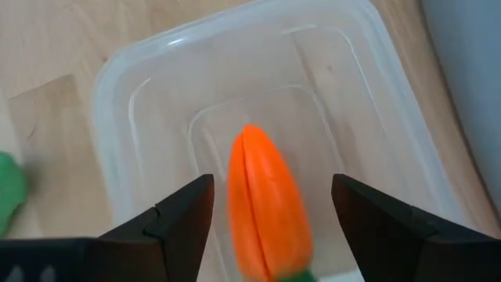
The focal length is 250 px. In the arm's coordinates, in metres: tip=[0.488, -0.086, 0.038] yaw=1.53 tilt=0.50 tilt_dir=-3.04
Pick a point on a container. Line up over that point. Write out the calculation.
Container: pixel (284, 65)
Going straight down, the gripper lands at: (275, 187)
Offset right in the image ≈ 0.007 m
Offset up in the image ≈ 0.071 m
Image right, in the arm's axes = (cos(yaw), sin(yaw)) = (cos(1.53), sin(1.53)) = (0.041, 0.999)
Image up, in the arm's axes = (-sin(yaw), cos(yaw)) = (-0.999, 0.041)
Move = offset right × image right + offset up × image up = 0.007 × (0.041, 0.999) + 0.071 × (-0.999, 0.041) = (-0.071, 0.010) m
Goal = tip + move = (0.488, -0.086) + (-0.071, 0.010) = (0.417, -0.076) m
Distance to move = √((-0.071)² + 0.010²) = 0.072 m
Already lined up (within 0.02 m)? 0.072 ≥ 0.02, so no
